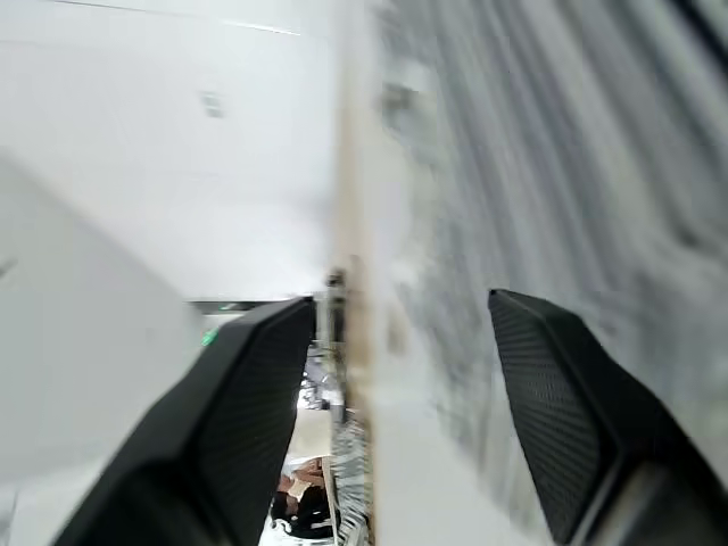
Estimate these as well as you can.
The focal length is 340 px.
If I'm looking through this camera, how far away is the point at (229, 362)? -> ~61 millimeters
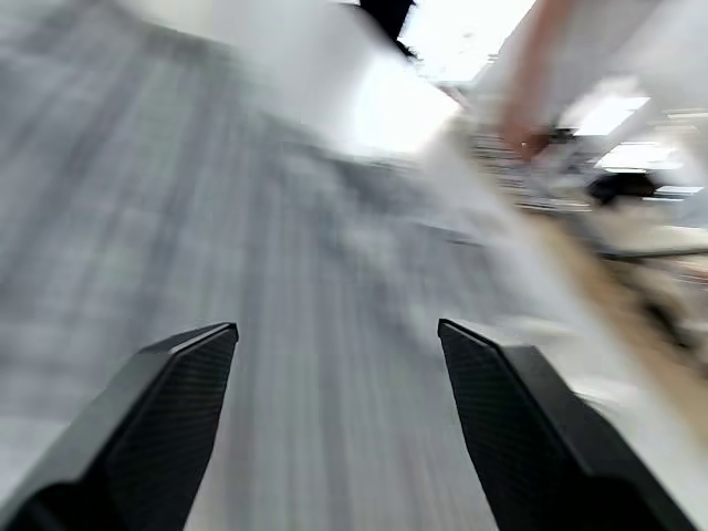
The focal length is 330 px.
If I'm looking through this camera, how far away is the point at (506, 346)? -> ~72 millimeters
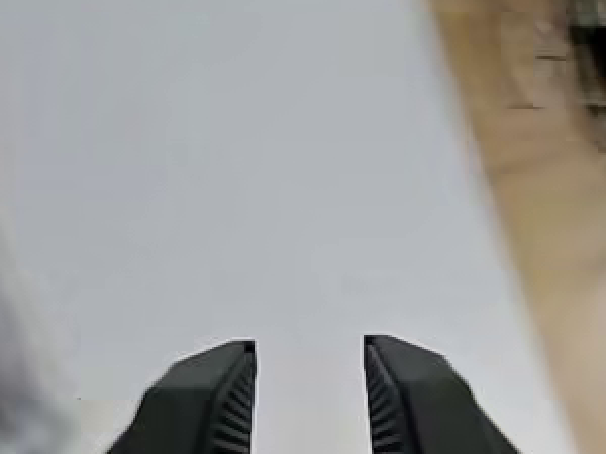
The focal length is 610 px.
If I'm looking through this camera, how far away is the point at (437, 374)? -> ~77 millimeters
